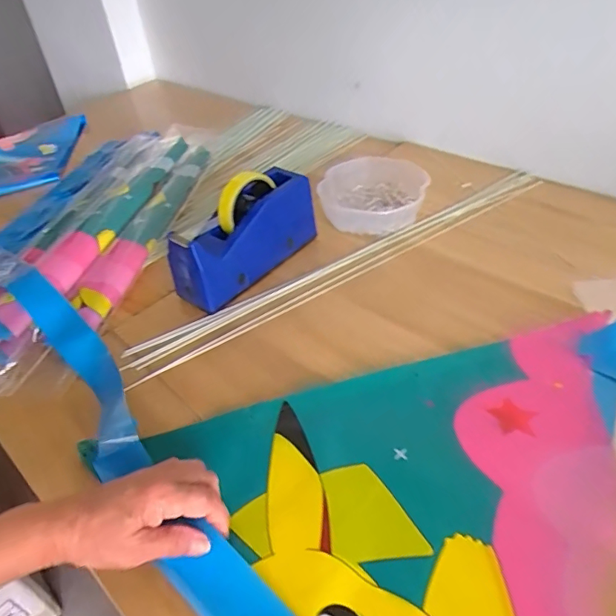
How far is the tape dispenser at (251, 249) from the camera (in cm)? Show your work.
Edges: (175, 288), (312, 194)
True size ≈ 20.6 cm
Size in pixels = √((312 - 175)² + (288 - 194)²) = 166 px
Focal length ≈ 500 px
Distance = focal length × true size / size in pixels = 500 × 20.6 / 166 = 62.0 cm
